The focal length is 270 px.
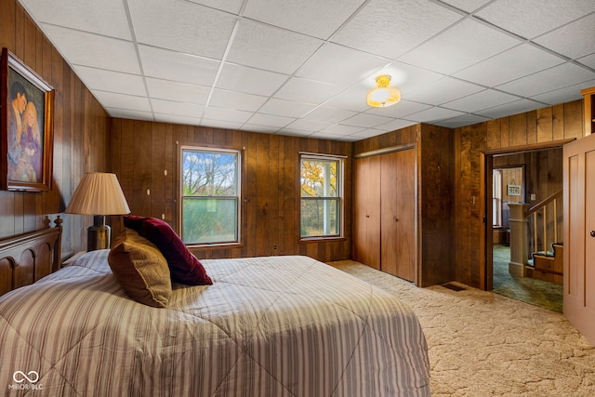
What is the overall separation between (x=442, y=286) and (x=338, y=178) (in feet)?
8.36

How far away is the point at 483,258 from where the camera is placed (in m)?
3.75

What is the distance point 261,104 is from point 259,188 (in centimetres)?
169

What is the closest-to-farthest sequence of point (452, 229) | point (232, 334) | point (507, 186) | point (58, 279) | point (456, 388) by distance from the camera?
point (232, 334)
point (58, 279)
point (456, 388)
point (452, 229)
point (507, 186)

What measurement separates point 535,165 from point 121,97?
829cm

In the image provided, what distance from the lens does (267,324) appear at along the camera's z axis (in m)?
1.22

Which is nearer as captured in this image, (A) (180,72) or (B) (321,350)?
(B) (321,350)

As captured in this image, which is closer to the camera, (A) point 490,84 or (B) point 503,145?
(A) point 490,84

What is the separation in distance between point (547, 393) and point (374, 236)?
3.12 meters

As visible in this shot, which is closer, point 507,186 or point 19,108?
point 19,108

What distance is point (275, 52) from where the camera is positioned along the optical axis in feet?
6.70

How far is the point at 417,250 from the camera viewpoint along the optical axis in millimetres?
3912

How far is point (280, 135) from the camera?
4727 mm

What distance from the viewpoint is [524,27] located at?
1708 millimetres

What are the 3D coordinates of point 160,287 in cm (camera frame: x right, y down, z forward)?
(-67, 43, 132)

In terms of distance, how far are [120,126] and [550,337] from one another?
212 inches

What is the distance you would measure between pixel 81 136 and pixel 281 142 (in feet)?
9.21

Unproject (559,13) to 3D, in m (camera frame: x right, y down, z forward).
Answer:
(1.52, -1.07, 1.58)

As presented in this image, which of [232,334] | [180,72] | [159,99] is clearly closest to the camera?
[232,334]

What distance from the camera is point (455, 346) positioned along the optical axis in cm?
230

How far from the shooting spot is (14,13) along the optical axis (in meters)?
1.51

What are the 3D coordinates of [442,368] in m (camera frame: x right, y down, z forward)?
(1.06, 1.25, 2.00)

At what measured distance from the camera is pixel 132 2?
1.53 m
